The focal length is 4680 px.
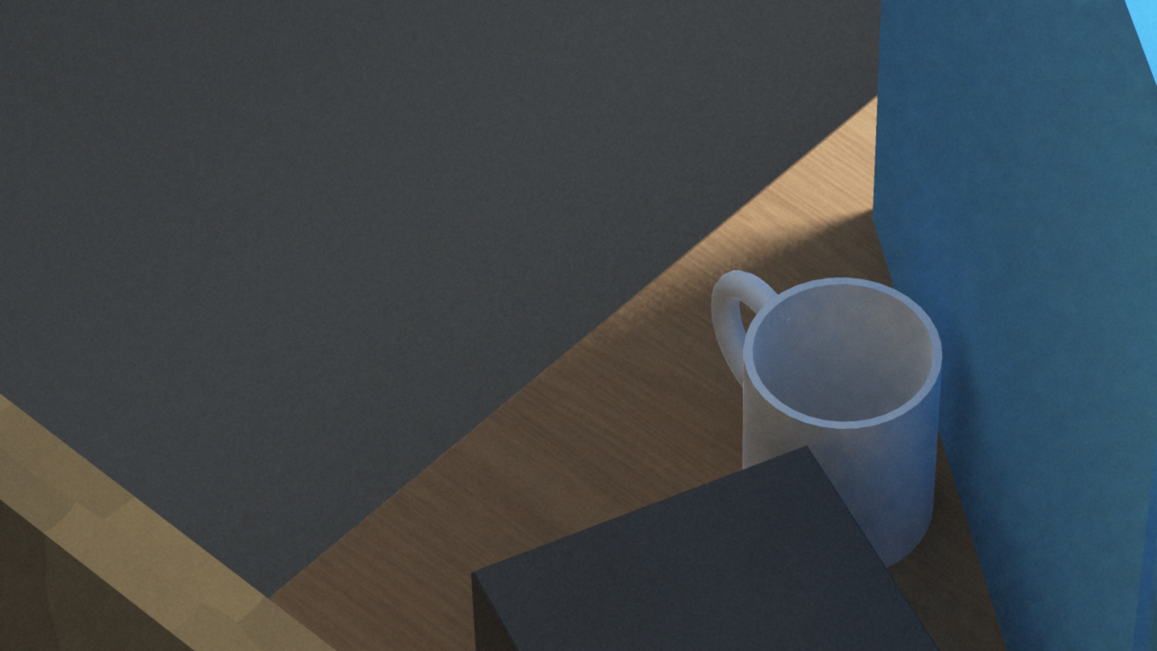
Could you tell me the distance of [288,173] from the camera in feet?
8.47

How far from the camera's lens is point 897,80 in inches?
63.70

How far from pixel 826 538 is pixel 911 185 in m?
0.17

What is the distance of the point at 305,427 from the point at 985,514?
0.93 metres

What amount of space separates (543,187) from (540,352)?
119mm

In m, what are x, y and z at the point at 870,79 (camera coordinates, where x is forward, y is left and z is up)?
(2.620, -0.164, 0.138)

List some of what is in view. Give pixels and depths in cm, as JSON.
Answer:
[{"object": "mug", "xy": [841, 377], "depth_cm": 162.0}]

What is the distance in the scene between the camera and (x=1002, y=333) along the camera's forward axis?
4.935ft

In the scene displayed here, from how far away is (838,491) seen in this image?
156.7cm

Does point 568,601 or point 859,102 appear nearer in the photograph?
point 568,601

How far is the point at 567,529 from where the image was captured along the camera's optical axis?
5.310 feet

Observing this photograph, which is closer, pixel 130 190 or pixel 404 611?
pixel 404 611

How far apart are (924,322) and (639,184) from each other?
3.305 ft

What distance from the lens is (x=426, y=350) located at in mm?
2496

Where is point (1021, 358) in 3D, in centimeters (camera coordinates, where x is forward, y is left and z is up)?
(148.0, -14.0, -1.0)

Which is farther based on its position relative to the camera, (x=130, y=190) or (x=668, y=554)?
(x=130, y=190)

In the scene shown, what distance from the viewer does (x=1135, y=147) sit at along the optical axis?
50.41 inches

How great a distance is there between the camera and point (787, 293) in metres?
1.58
